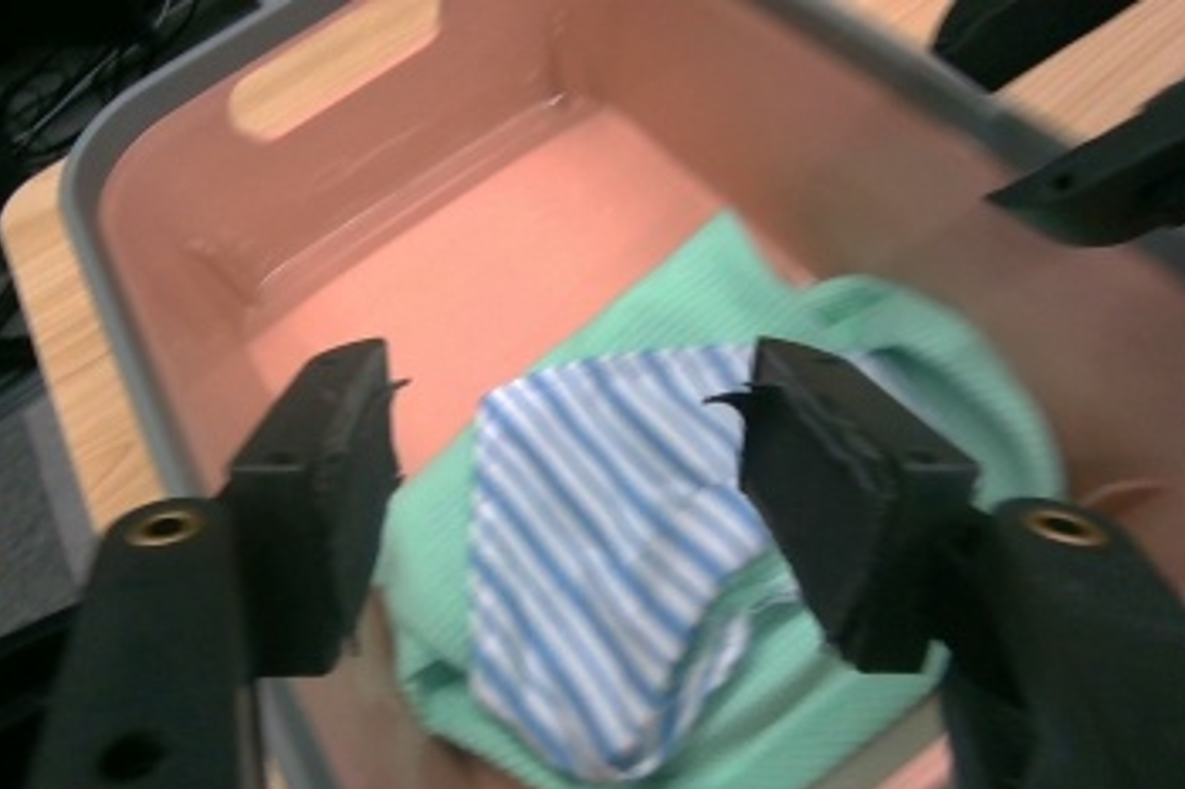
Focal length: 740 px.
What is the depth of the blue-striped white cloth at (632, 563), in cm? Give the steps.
Physical size ≈ 7.1 cm
Endpoints: (472, 563), (746, 563)
Apparent size = 746 − 472 = 274 px
Depth = focal length × physical size / apparent size = 740 × 7.1 / 274 = 19.2 cm
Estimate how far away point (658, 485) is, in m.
0.20
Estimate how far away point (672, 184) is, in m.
0.28
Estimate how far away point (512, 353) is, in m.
0.26
